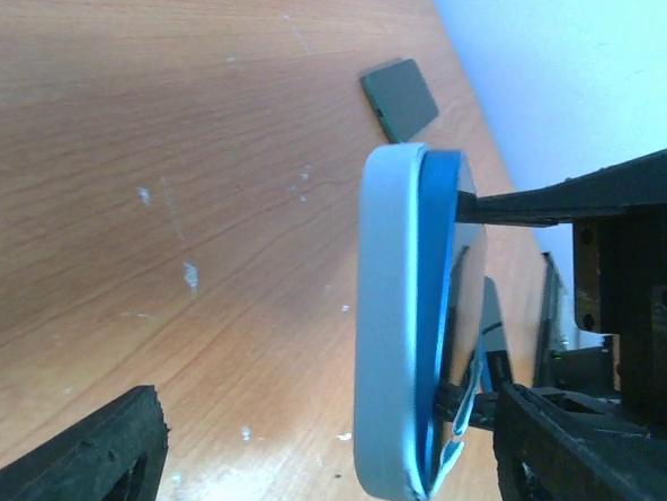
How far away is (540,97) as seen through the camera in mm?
741

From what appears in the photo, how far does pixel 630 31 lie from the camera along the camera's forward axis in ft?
2.175

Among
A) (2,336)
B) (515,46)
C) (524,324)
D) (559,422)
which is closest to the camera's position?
(559,422)

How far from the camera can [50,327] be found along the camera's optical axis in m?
0.137

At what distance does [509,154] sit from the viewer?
794 mm

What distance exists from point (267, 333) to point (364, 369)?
134 millimetres

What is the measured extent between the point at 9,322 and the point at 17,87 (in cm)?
8.3

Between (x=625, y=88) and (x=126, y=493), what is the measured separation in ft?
2.759

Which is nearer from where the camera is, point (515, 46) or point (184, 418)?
point (184, 418)

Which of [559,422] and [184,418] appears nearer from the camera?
[559,422]

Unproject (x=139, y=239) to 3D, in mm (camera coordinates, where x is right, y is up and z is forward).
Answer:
(-77, 4, 172)

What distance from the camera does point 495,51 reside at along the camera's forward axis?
741 mm

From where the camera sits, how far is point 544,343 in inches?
23.65

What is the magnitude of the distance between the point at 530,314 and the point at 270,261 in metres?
0.496

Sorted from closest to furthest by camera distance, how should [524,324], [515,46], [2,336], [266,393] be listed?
[2,336], [266,393], [524,324], [515,46]

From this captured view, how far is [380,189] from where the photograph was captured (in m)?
0.089

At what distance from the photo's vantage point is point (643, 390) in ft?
0.593

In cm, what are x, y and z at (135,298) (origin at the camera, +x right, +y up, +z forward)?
(-7.4, -1.8, 16.3)

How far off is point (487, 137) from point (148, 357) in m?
0.687

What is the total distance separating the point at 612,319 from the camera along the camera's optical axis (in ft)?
0.639

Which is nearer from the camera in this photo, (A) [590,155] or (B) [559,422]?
(B) [559,422]

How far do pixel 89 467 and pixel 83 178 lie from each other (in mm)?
125

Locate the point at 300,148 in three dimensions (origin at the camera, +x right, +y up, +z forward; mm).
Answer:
(-21, 65, 281)
